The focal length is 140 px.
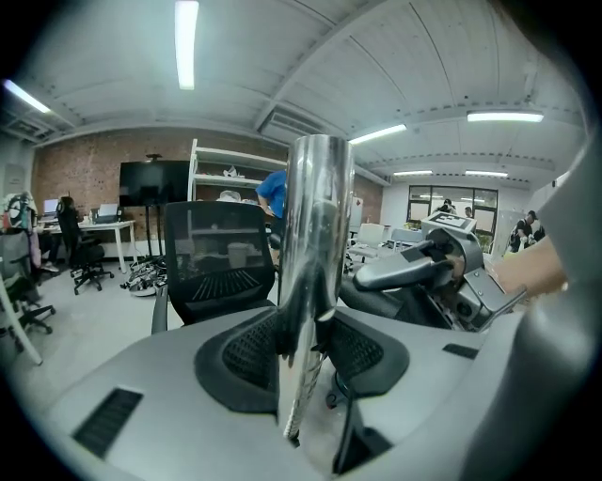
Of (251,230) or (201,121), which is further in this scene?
(201,121)

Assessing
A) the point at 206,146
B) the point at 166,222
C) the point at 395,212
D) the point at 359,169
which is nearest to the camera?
the point at 166,222

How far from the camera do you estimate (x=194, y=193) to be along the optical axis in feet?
7.40

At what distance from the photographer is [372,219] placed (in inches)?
234.16

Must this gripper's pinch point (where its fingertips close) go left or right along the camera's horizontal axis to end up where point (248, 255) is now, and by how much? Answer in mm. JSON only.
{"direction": "left", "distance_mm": 259}

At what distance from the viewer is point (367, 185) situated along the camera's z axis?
5.40 metres

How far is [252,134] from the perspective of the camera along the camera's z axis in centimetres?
265.2

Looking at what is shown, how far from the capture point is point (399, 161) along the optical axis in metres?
3.85

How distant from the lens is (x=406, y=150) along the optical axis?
315.1 centimetres

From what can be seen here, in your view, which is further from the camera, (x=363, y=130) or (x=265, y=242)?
(x=363, y=130)

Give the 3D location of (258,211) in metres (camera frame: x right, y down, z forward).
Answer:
(-0.226, -0.150, 0.766)

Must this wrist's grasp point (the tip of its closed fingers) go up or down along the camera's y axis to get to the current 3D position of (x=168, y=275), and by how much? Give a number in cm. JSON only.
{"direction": "down", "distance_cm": 9.1}

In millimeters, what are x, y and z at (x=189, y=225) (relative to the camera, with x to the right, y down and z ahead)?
(-479, -57, 536)

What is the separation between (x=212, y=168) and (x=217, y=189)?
438 mm

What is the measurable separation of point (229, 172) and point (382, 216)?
6628mm

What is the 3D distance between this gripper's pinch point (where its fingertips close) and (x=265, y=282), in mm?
663

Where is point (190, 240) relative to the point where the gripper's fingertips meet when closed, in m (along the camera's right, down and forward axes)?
(-0.475, -0.048, 0.420)

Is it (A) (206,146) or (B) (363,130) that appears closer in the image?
(A) (206,146)

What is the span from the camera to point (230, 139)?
2519 mm

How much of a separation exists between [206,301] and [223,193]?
6.935 feet

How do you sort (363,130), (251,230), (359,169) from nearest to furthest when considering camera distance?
(251,230) < (363,130) < (359,169)

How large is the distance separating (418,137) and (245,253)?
4291mm

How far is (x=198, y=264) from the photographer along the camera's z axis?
53.7 centimetres

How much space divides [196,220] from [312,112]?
10.217 feet

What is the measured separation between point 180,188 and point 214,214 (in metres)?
2.13

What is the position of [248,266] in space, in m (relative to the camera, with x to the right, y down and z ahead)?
(-0.249, 0.136, 0.681)

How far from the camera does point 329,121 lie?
258.6 cm
